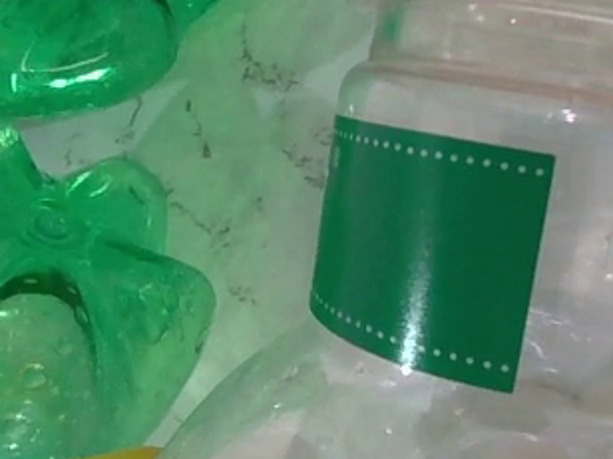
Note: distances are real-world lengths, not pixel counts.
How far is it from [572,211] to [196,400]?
0.106m

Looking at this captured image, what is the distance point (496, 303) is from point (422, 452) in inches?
0.54

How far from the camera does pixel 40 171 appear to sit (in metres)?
0.132

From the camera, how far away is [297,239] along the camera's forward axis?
136 millimetres

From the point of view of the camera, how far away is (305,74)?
134mm

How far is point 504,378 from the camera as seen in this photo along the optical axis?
0.064 metres

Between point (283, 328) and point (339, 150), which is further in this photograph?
point (283, 328)

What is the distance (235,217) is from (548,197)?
0.090 m

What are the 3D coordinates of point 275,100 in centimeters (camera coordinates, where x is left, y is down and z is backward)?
(0.5, -2.3, -13.9)

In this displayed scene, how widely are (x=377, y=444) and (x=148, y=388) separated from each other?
0.064m

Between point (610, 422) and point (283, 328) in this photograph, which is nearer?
point (610, 422)

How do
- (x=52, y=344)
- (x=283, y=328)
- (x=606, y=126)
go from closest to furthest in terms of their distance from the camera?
(x=606, y=126) < (x=52, y=344) < (x=283, y=328)

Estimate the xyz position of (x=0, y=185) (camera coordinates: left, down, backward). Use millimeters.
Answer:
(45, -7, -124)

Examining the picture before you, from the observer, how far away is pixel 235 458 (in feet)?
0.239

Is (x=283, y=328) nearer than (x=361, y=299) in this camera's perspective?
No

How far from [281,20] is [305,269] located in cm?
4.4

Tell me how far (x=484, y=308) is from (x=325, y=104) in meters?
0.074

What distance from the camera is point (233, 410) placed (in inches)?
3.01

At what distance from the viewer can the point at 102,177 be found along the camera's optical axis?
0.139 m

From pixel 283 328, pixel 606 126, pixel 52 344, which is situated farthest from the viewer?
pixel 283 328

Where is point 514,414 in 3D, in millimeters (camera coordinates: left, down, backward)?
(-17, 15, -63)

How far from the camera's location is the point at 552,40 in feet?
0.210

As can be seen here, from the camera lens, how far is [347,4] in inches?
5.06
